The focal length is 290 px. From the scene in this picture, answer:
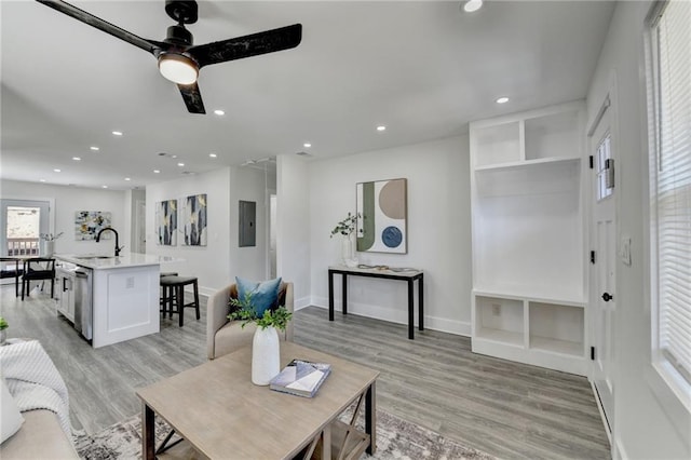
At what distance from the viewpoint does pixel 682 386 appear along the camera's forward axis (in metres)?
0.92

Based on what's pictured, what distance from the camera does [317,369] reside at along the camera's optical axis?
66.9 inches

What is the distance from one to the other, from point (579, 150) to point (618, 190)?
1.56 metres

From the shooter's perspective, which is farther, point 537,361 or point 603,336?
point 537,361

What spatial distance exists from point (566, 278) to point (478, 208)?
1.08m

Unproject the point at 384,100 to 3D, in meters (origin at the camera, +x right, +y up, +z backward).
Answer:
(0.36, 1.19, -2.70)

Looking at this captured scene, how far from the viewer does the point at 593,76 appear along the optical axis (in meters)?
2.25

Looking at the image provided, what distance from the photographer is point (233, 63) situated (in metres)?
2.08

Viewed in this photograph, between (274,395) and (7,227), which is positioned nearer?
(274,395)

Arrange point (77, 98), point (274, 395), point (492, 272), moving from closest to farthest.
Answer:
point (274, 395) → point (77, 98) → point (492, 272)

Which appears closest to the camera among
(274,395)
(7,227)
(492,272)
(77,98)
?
(274,395)

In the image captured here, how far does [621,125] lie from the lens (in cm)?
154

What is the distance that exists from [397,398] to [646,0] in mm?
2622

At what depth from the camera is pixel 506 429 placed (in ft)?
6.34

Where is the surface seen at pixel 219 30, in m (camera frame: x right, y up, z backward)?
(-0.75, 1.20, -1.76)

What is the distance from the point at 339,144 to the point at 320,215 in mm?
1347

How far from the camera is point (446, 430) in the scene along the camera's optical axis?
6.31 ft

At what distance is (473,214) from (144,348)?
13.0ft

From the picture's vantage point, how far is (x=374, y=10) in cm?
158

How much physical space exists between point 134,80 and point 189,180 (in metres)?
4.34

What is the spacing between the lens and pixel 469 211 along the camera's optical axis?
3.60 m

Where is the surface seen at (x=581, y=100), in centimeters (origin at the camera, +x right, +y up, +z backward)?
(215, 117, -266)

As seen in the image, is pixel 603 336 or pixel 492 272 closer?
pixel 603 336
